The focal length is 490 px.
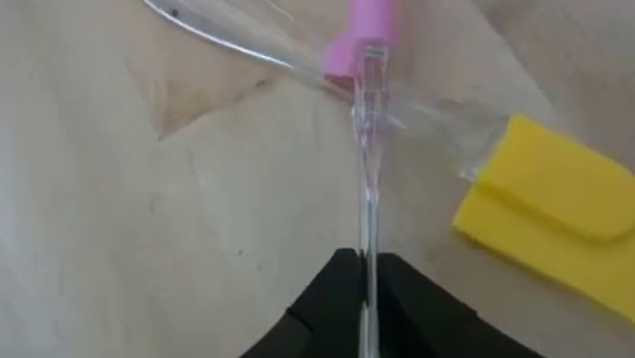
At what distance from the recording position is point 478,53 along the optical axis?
127mm

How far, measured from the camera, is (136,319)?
0.118 meters

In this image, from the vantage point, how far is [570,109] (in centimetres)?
12.1

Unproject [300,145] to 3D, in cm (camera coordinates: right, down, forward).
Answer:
(-0.4, -0.8, 12.6)

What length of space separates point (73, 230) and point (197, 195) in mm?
33

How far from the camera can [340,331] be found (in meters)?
0.069

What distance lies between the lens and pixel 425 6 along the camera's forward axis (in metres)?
0.132

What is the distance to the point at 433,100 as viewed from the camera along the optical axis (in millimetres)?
125

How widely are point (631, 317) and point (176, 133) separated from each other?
116 mm

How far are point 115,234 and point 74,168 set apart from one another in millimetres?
22

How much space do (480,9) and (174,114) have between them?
8.6cm

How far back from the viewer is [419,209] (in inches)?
4.66

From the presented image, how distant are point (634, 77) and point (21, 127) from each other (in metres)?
0.162

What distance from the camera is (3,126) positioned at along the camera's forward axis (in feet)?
0.445

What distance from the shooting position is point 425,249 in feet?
0.379

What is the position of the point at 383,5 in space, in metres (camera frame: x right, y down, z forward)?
(0.017, -0.045, 0.128)

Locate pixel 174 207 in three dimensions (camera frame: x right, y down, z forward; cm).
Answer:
(-3.6, 0.7, 12.5)
